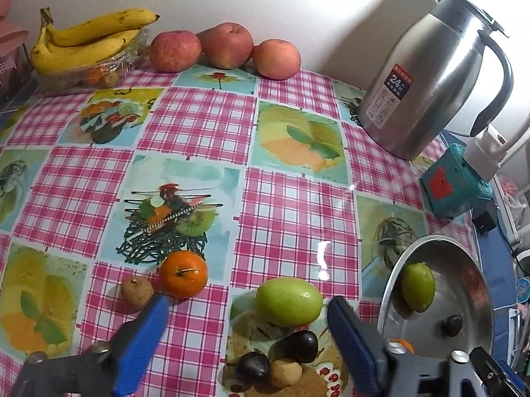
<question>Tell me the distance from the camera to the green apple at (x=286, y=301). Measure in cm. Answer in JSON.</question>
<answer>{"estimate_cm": 16.8}</answer>
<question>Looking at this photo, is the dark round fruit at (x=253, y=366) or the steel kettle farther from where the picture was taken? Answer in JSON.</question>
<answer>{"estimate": "steel kettle"}</answer>
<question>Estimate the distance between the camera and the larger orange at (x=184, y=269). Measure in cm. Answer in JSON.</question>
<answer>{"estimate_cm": 17.2}</answer>
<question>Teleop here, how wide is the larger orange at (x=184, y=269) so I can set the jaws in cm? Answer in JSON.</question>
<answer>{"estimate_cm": 3.6}</answer>
